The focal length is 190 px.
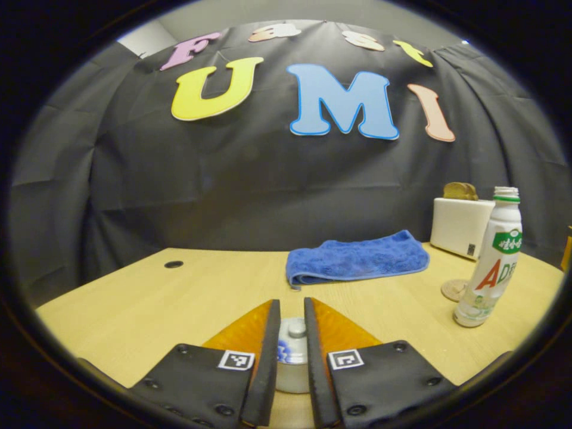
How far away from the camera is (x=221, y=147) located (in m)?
0.540

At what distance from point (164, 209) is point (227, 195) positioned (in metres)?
0.261

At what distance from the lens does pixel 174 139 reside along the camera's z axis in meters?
0.547

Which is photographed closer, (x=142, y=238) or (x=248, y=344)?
(x=248, y=344)

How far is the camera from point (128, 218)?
0.591m

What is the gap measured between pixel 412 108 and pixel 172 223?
37.00 inches

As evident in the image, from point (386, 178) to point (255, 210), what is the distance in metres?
0.414

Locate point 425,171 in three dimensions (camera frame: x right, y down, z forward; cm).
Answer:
(44.3, -16.0, 48.0)

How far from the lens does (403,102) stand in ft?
1.448

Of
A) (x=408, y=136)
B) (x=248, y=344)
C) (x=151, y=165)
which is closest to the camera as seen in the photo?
(x=248, y=344)

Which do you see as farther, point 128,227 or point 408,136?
point 128,227

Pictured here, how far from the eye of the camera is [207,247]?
0.601 m

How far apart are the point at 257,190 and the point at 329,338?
0.519 metres

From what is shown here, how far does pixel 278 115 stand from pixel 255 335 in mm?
582

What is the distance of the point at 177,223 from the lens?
0.593 meters

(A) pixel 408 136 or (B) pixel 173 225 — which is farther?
(B) pixel 173 225

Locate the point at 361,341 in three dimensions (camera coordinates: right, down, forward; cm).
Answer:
(3.4, 6.6, 6.5)

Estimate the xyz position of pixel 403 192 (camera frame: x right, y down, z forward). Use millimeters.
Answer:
(369, -82, 523)

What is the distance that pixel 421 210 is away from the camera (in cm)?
50.9

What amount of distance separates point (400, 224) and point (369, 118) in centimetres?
39.1

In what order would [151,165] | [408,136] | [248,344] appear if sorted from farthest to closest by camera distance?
1. [151,165]
2. [408,136]
3. [248,344]

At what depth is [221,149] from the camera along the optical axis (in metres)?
0.541

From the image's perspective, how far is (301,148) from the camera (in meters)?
0.521
